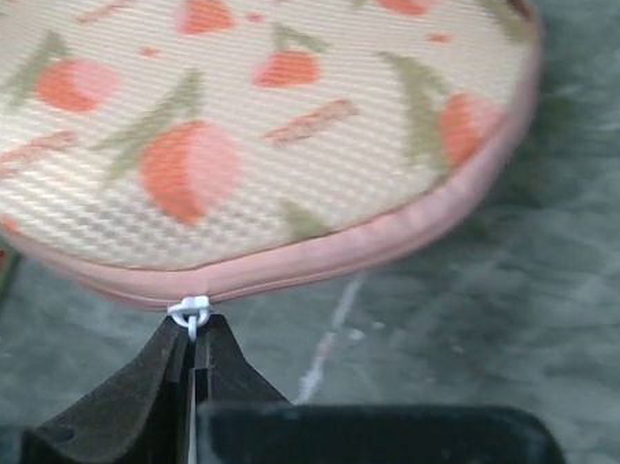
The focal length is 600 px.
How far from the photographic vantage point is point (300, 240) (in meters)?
0.13

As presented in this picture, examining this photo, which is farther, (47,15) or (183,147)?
(47,15)

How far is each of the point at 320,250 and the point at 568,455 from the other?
0.13 meters

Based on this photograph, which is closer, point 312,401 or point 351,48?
point 351,48

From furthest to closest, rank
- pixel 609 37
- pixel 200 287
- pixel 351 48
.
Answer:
pixel 609 37 → pixel 351 48 → pixel 200 287

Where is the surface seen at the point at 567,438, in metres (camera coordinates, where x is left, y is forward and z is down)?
(-0.082, 0.205, 0.067)

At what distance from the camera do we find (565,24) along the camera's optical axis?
0.25 m

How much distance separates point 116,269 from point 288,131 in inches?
1.96

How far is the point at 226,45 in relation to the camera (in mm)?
159

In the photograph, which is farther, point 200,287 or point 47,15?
point 47,15

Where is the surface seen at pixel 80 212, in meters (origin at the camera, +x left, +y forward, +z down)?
(0.052, 0.128, -0.005)

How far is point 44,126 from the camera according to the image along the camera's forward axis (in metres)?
0.14

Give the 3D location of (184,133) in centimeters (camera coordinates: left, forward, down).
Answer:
(2.9, 13.7, -2.3)

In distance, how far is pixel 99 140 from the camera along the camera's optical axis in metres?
0.14

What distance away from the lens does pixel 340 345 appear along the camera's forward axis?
231 mm

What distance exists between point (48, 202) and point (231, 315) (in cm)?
12.7

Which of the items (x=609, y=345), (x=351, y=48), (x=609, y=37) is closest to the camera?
(x=351, y=48)

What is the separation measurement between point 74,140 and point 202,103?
0.105ft

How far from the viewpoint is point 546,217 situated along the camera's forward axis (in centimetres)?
22.9

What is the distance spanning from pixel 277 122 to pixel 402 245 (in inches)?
1.57

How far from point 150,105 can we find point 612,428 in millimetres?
175

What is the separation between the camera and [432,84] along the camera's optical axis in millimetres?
141

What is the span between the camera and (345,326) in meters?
0.23
